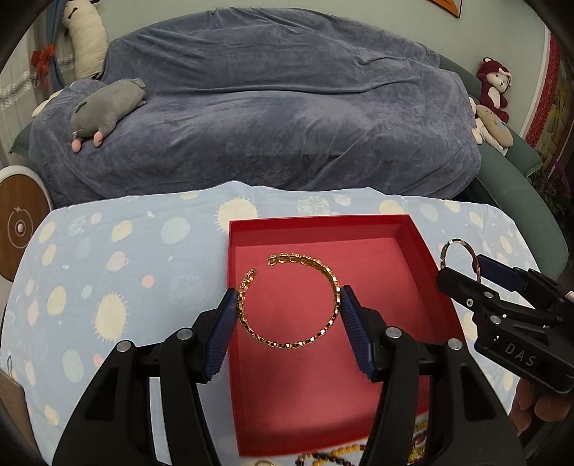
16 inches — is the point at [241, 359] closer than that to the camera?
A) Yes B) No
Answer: A
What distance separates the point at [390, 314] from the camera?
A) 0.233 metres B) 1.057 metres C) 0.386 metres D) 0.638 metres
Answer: A
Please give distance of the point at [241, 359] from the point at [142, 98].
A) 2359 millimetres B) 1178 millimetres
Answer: B
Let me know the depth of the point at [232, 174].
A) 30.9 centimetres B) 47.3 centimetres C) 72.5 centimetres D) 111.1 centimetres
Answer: C
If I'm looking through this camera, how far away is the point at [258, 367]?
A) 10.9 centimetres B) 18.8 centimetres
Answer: B
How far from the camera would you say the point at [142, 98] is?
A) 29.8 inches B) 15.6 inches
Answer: A
